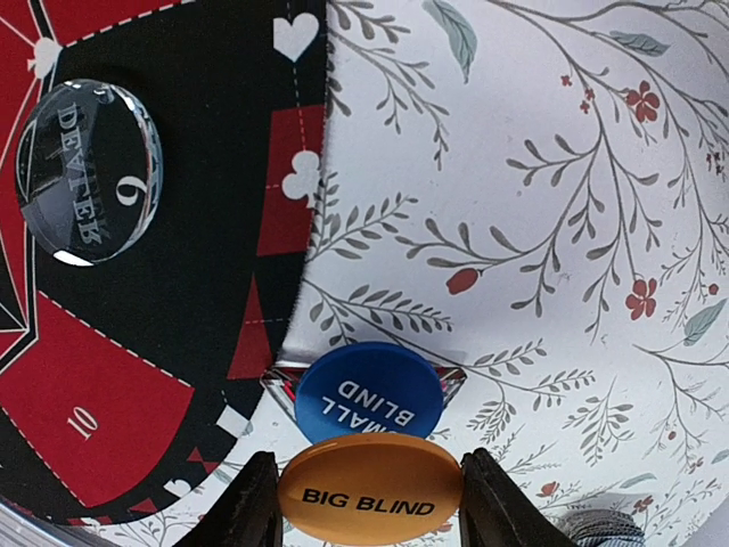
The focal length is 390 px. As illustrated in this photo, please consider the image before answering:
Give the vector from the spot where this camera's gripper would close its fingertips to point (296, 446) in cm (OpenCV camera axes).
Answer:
(-2.9, 1.7, 4.8)

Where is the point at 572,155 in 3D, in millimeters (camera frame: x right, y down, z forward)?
(67, -38, 110)

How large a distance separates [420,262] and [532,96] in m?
0.064

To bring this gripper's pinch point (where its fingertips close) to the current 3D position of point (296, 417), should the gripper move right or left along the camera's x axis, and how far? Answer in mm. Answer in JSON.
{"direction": "left", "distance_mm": 24}

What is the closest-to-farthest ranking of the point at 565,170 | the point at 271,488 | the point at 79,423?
1. the point at 271,488
2. the point at 565,170
3. the point at 79,423

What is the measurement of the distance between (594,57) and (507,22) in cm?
3.3

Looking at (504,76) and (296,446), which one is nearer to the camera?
(504,76)

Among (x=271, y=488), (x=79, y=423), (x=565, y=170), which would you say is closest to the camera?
(x=271, y=488)

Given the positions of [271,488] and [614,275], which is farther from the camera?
[614,275]

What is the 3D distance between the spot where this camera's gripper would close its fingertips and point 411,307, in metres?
0.053

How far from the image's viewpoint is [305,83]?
0.328ft

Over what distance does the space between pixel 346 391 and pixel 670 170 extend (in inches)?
5.60

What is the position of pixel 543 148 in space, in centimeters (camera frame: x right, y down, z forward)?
(5.6, -3.8, 11.0)

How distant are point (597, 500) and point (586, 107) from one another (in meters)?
0.202

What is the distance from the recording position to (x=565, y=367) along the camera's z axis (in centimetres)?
13.5

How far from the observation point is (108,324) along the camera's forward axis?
0.120 metres

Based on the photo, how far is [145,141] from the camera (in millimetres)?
96

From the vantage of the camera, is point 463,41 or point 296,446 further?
point 296,446

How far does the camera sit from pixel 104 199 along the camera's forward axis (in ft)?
0.339

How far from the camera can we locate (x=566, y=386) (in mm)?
138

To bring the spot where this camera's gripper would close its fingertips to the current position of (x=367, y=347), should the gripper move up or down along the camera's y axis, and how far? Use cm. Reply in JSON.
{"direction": "up", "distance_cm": 3.0}

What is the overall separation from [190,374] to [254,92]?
0.097 metres

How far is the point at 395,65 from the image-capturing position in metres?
0.101

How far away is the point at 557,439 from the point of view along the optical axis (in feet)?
0.481

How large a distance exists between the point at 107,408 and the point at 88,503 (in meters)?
0.090

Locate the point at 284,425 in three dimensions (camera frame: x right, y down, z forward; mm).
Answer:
(-31, 59, 138)

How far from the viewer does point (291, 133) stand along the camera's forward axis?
10.4 centimetres
